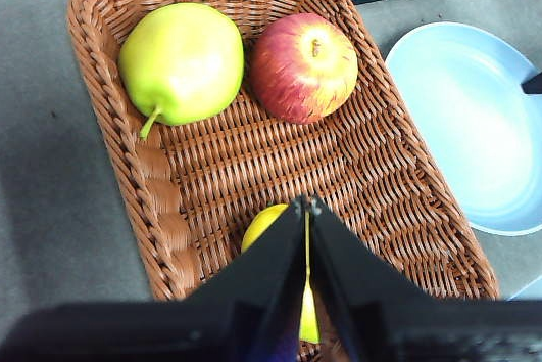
Question: If the robot was trying to centre the plate at (500, 142), did its aim overshoot to the right?
Answer: no

Question: Scanning sideways across the image, starting from which edge, left or right, would the plate at (500, 142) turn up sooner?
Answer: right

Question: If the picture were flipped upside down, would the basket weave at (194, 183) be below the green apple at (181, 57)?
Answer: no

